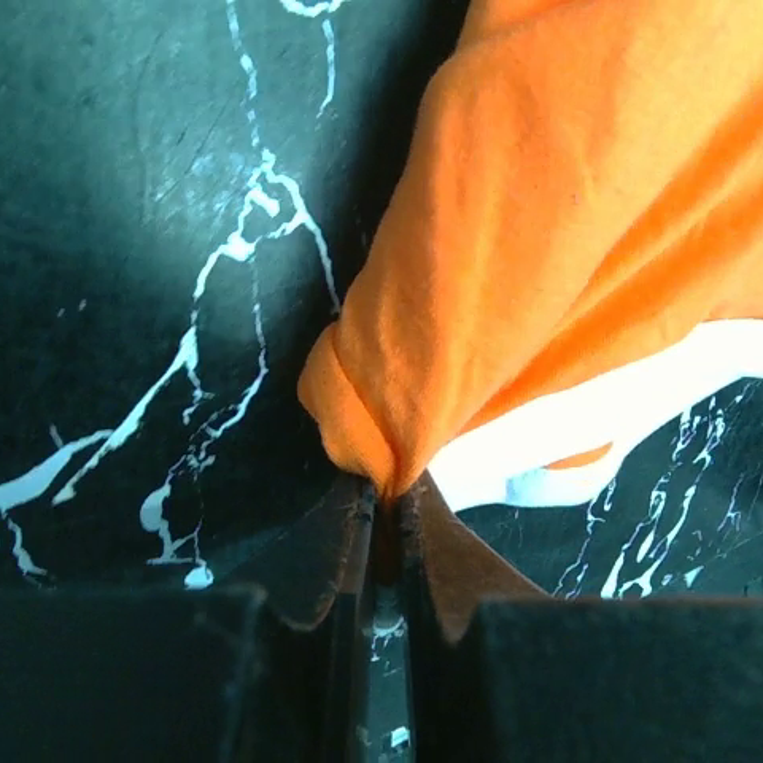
sideways alignment to the orange cloth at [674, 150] - right: 5 cm
depth to the orange cloth - 13 cm
